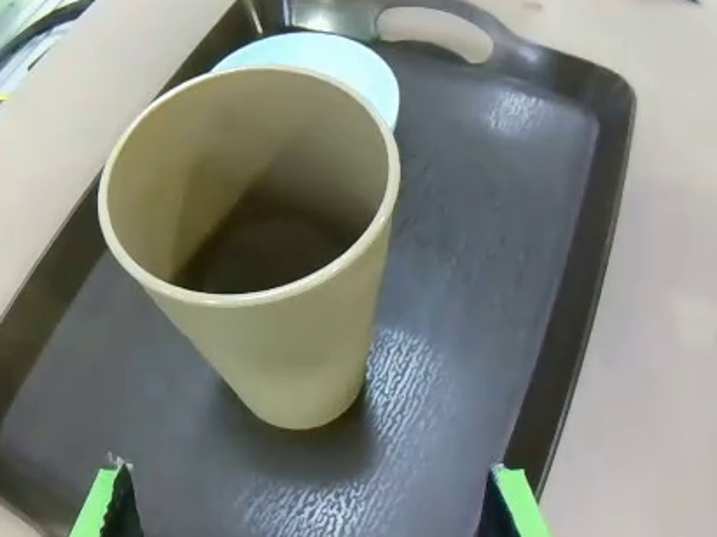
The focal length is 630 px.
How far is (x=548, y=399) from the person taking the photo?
0.940 feet

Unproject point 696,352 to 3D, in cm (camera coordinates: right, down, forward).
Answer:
(18.9, 4.4, 31.7)

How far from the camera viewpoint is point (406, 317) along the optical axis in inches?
12.87

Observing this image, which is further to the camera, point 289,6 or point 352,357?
point 289,6

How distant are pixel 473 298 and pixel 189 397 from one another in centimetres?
15.6

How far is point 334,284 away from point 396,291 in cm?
17.1

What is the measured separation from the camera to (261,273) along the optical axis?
11.01 inches

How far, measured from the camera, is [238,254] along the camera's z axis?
0.888ft

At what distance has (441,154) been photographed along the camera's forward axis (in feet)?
1.25

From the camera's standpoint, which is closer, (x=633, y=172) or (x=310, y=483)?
(x=310, y=483)

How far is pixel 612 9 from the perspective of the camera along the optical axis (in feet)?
1.52

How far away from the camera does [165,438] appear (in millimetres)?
298

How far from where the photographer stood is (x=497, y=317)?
12.85 inches

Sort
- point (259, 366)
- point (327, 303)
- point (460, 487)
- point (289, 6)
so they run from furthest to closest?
point (289, 6), point (460, 487), point (259, 366), point (327, 303)

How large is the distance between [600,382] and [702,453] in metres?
0.07

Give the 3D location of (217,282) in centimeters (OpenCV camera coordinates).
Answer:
(-6.1, 0.6, 27.0)

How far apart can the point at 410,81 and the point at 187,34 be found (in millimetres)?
182
